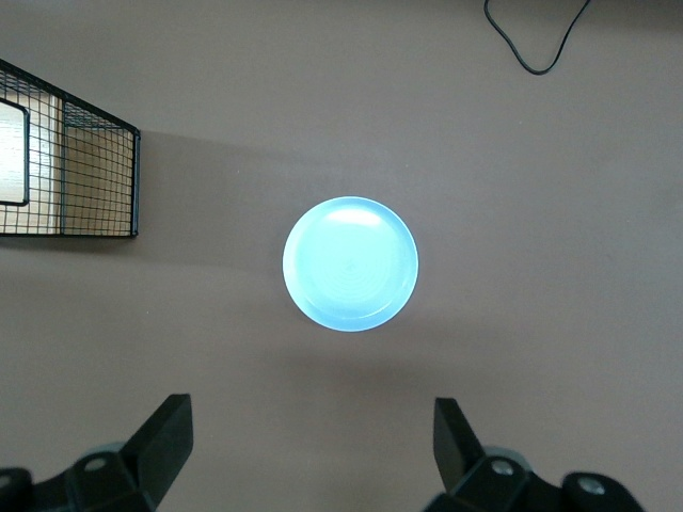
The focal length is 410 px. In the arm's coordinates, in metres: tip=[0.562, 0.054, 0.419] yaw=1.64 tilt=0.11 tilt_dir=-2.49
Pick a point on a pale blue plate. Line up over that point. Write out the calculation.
Pale blue plate: at (349, 260)
Spot straight below the gripper: (353, 293)
Offset right in the picture ≈ -0.004 m
Offset up in the picture ≈ 0.046 m
Picture right, in the arm's axes = (cos(yaw), sin(yaw)) = (cos(1.64), sin(1.64)) = (-0.069, 0.998)
Picture up, in the arm's axes = (-sin(yaw), cos(yaw)) = (-0.998, -0.069)
Move = offset right × picture right + offset up × picture up = -0.004 × (-0.069, 0.998) + 0.046 × (-0.998, -0.069) = (-0.046, -0.007) m
New position = tip + move = (0.562, 0.054) + (-0.046, -0.007) = (0.516, 0.047) m
Distance to move = √((-0.046)² + (-0.007)²) = 0.047 m
Lined up before the move (within 0.02 m)? 0.047 ≥ 0.02, so no
